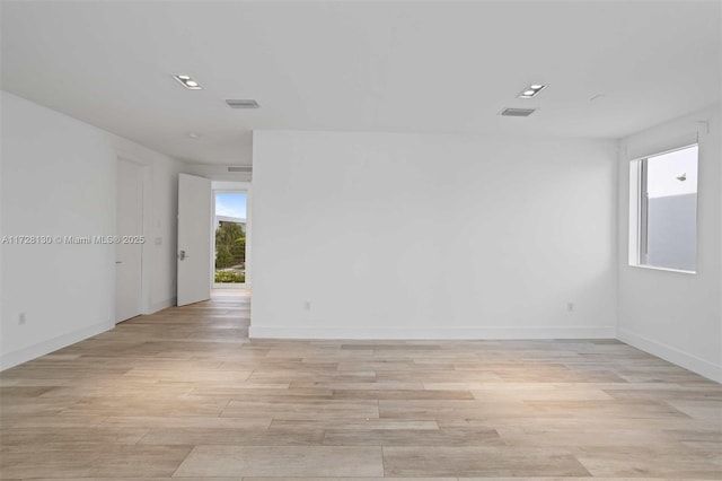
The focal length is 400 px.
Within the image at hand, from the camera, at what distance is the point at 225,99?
3.67 meters

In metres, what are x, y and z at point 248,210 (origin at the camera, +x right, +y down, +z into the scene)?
(-2.59, -0.69, 9.17)

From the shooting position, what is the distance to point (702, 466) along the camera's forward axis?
2.23 m

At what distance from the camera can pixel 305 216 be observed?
4.91m

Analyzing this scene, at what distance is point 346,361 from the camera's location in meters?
4.01

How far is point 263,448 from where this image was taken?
94.0 inches

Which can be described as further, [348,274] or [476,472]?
[348,274]

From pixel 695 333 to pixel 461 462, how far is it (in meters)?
3.13

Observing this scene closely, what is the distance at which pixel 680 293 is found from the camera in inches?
159

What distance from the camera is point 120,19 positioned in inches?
90.7

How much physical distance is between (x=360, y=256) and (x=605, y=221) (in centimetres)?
314

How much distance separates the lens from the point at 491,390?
329cm

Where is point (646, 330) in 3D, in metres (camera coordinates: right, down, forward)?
(3.25, 1.02, 4.50)

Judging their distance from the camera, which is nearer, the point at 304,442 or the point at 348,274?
the point at 304,442

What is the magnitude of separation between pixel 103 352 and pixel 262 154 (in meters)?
2.78

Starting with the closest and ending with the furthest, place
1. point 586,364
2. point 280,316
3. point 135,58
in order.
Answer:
point 135,58, point 586,364, point 280,316

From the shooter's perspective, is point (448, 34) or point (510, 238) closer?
point (448, 34)

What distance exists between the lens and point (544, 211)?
5004 millimetres

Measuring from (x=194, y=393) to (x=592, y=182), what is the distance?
16.5 ft

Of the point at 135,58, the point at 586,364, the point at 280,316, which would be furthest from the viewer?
the point at 280,316

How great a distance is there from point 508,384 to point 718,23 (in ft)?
9.31

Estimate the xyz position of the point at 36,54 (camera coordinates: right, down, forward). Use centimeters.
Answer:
(-226, -129, 276)

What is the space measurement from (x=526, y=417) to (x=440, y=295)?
2243 millimetres
